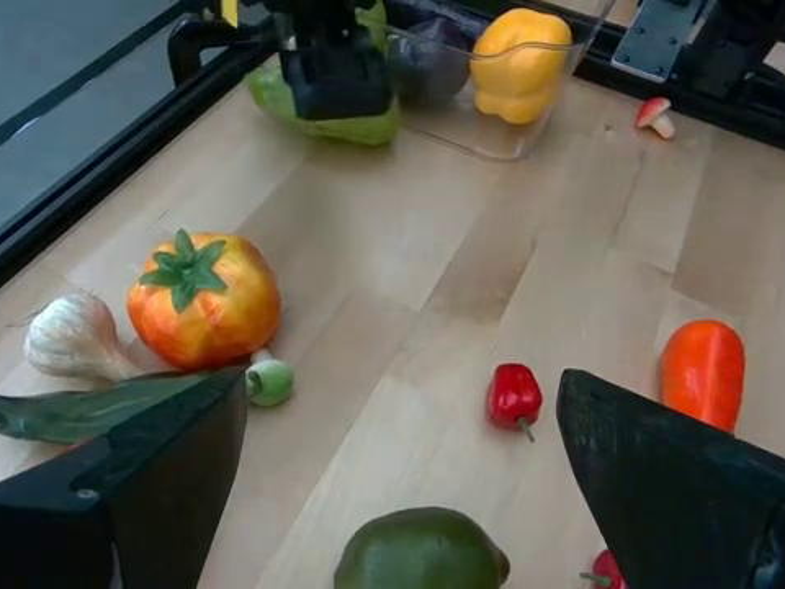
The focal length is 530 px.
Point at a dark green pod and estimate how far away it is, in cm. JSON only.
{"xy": [58, 418], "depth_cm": 26.3}
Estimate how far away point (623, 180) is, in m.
0.419
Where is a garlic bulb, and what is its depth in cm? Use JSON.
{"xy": [72, 349], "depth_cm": 28.0}
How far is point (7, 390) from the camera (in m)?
0.301
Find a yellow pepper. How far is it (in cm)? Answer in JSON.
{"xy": [515, 72], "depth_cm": 39.6}
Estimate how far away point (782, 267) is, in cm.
37.6
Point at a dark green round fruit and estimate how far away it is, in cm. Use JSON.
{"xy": [422, 548], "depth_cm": 22.4}
